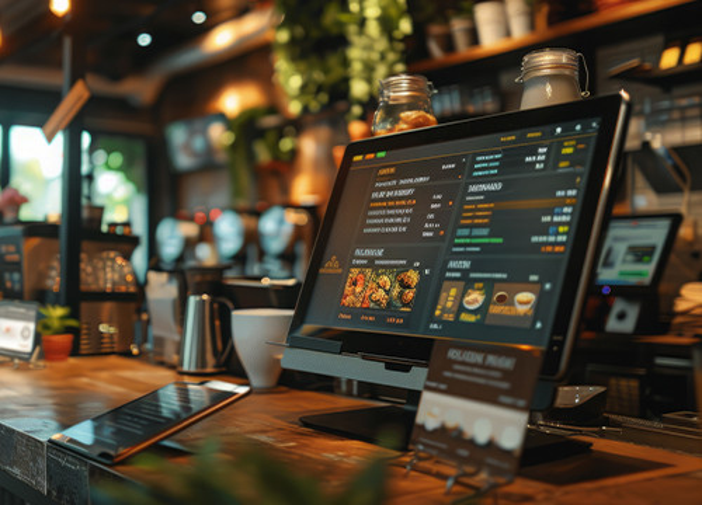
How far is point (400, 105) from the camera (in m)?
1.41
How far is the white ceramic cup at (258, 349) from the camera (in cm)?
150.5
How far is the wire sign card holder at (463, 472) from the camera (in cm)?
79.2
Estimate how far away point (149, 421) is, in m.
1.03
